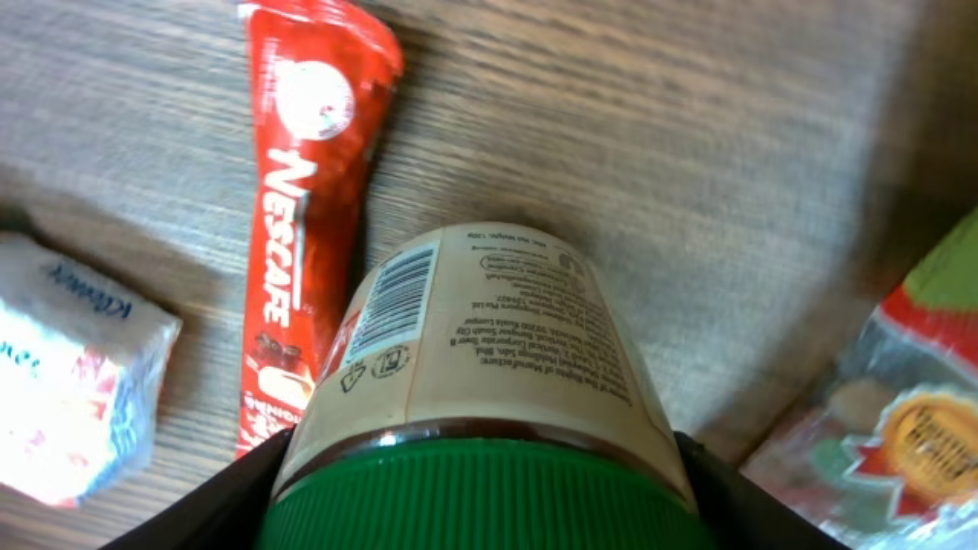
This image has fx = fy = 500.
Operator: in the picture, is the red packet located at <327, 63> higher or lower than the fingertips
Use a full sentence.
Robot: In the picture, the red packet located at <327, 63> appears higher than the fingertips.
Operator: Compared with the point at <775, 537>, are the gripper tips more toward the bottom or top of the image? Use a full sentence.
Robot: The gripper tips are nearer the top of the image than the point at <775, 537>.
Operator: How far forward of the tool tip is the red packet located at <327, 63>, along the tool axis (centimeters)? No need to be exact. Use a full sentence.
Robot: Looking down the gripper's axis, the fingertips are behind the red packet located at <327, 63> by 3 centimeters.
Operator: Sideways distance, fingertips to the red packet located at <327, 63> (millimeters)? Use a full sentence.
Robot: The TCP must translate sideways to align with the red packet located at <327, 63>, by 30 millimeters to the left.
